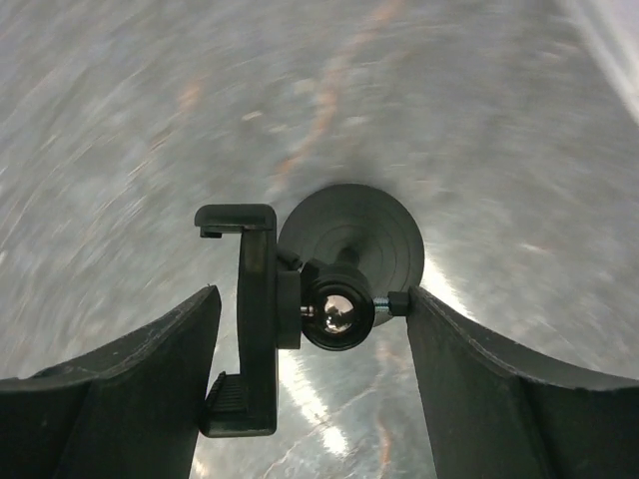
The distance from the camera to the spot at pixel (389, 442) is 0.312 meters.
A string stretched from the spot at pixel (438, 166) to the spot at pixel (131, 179) would measure 0.251 meters.
The distance separating the spot at pixel (153, 259) and the spot at pixel (493, 37) is roughly 0.318 meters.
In camera coordinates, the spot at pixel (324, 214) has a depth of 0.291 meters.
The z-distance from the camera to the spot at pixel (131, 179) is 0.328 meters.
The estimated depth of the spot at pixel (438, 166) from the camera is 0.292 meters.
